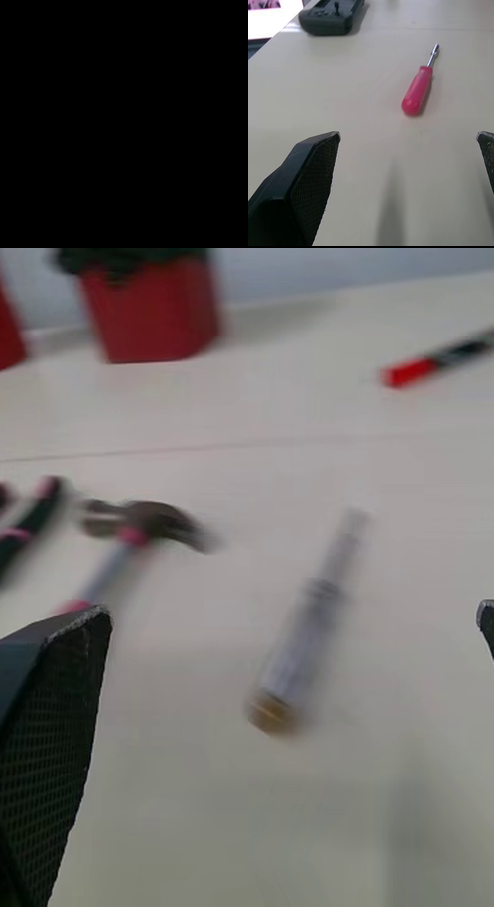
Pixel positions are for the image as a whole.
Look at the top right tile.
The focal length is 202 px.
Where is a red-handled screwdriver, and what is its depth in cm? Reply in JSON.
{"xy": [417, 95], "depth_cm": 22.6}
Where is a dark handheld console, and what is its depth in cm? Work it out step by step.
Location: (331, 11)
Opposite edges: (298, 17), (356, 17)
Size in the image = 356 - 298 = 58 px
Physical size ≈ 10.6 cm
Depth = focal length · physical size / size in the image = 202 · 10.6 / 58 = 36.9 cm
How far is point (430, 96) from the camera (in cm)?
24.9
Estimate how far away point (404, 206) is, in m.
0.154
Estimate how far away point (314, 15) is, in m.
0.373
